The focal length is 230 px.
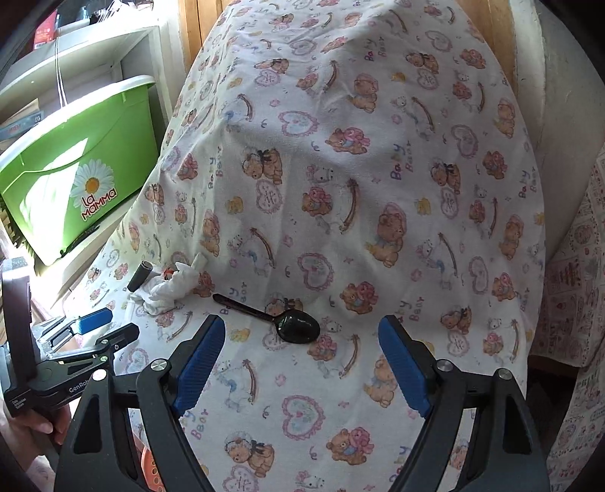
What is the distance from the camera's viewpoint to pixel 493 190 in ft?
0.567

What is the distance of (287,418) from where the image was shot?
14.1cm

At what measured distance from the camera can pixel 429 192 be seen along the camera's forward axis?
0.564 feet

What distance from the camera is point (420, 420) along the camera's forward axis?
125 mm

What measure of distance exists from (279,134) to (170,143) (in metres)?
0.274

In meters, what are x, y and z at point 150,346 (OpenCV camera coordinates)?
(-0.157, 0.095, 0.189)

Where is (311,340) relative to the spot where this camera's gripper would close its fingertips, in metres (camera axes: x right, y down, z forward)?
(0.007, 0.036, 0.060)

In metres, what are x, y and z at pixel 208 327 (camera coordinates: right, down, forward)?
(-0.042, 0.033, 0.095)

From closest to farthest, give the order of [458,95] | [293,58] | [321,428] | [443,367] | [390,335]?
1. [443,367]
2. [390,335]
3. [321,428]
4. [458,95]
5. [293,58]

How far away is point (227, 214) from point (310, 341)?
136 mm

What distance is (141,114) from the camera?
368mm

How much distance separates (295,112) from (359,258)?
0.441 feet

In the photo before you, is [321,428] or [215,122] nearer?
[321,428]

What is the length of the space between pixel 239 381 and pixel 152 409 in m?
0.134

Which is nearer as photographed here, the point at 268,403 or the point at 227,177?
the point at 268,403

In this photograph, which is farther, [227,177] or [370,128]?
[227,177]

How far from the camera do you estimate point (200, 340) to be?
8.6 centimetres

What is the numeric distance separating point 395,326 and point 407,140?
0.153 m

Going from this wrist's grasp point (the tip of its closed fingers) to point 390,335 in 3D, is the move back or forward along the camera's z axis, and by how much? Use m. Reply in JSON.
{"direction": "back", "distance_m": 0.034}

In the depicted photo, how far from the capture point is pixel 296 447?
123mm

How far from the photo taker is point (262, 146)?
16.5 cm

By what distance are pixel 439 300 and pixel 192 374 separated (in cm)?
18.7

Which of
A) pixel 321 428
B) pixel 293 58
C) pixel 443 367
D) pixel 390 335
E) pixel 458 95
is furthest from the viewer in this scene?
pixel 293 58

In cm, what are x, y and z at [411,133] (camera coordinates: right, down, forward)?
(9.5, -10.5, 16.6)

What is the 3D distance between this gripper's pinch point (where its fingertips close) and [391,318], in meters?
0.050

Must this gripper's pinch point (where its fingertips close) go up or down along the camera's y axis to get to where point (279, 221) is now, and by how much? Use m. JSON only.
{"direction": "up", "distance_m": 0.064}

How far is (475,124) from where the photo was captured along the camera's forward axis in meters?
0.160
